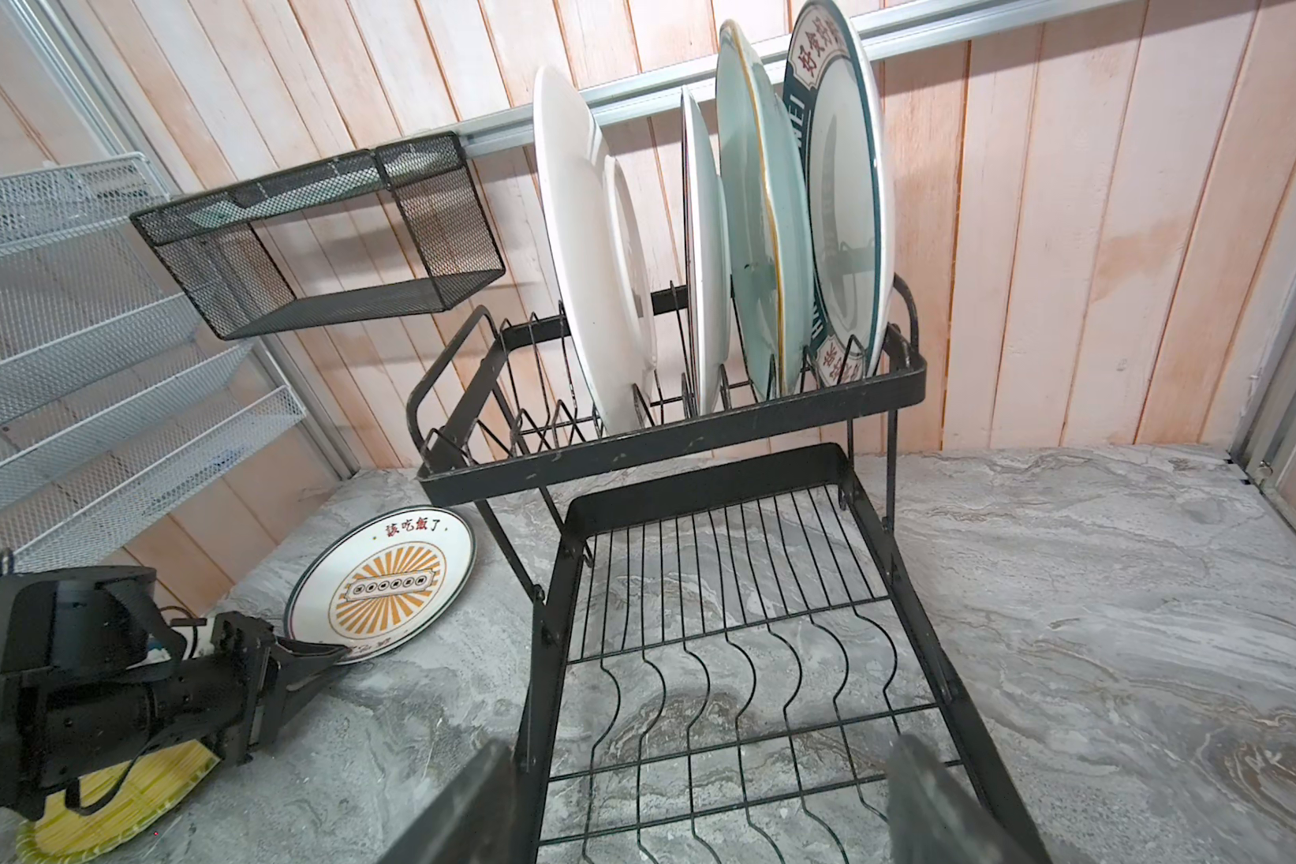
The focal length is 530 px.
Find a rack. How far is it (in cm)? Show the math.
Pixel: (207, 234)
Edges: (182, 289), (481, 208)
Size in pixels = √((481 − 182)² + (289 − 208)²) = 310 px
Real size ≈ 34.0 cm
Depth = focal length × real size / size in pixels = 530 × 34.0 / 310 = 58.1 cm
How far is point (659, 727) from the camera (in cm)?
41.0
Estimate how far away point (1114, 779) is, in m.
0.323
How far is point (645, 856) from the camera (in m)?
0.342
